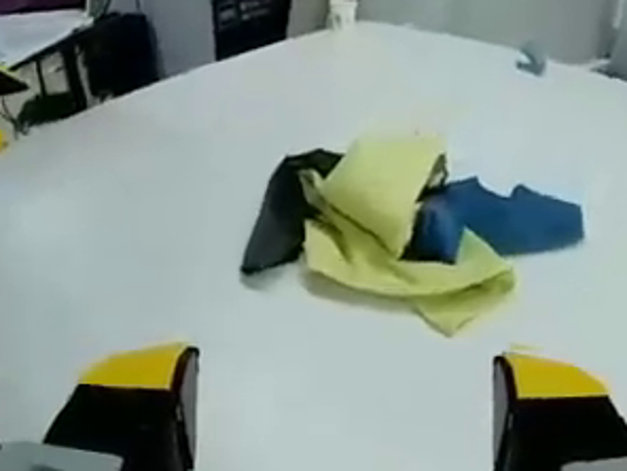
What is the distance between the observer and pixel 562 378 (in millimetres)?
88

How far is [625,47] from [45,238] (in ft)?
6.226

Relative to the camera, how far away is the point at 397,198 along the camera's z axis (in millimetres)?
380

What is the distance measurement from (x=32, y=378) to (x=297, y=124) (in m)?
0.490

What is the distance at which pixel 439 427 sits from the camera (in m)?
0.278

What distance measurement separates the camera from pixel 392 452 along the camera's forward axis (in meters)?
0.265

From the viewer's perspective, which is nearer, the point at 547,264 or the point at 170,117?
the point at 547,264

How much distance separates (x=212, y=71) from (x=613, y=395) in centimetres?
83.9

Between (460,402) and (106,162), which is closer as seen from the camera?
(460,402)

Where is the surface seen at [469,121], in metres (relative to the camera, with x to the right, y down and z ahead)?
(0.240, -0.169, 0.643)

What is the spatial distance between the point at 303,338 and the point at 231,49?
2.313 m

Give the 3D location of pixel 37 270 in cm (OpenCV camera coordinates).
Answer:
(-27.4, 4.7, 38.8)

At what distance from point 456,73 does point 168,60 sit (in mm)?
2149

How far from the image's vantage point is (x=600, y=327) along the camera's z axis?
328mm

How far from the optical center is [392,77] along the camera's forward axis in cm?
80.1

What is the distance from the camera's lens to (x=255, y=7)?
2264mm

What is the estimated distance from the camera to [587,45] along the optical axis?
2.116 metres

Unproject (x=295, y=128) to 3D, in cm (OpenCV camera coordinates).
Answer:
(-2.6, -15.3, 63.0)

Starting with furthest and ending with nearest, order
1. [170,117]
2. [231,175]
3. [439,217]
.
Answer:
[170,117]
[231,175]
[439,217]

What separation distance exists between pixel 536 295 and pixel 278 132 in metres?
0.407

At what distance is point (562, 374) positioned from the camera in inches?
3.53

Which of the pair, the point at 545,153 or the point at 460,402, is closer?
the point at 460,402

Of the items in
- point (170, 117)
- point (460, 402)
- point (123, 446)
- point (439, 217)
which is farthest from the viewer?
point (170, 117)
